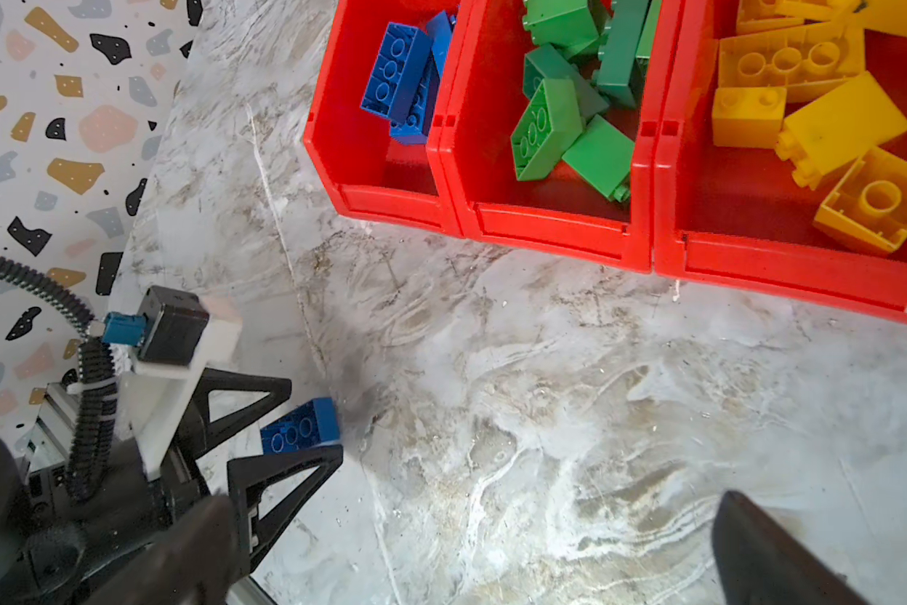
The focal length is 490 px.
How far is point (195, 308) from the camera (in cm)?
26.2
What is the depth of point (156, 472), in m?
0.27
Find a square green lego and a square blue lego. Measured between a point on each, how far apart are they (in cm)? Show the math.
Square green lego: at (549, 126), depth ≈ 28.1 cm
Square blue lego: at (404, 53), depth ≈ 36.1 cm
Difference across the image ≈ 11.7 cm
Depth difference = 36.1 − 28.1 = 8.0 cm
Distance = √(difference across the image² + depth difference²) = √(11.7² + 8.0²) = 14.2 cm
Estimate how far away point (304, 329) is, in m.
0.42
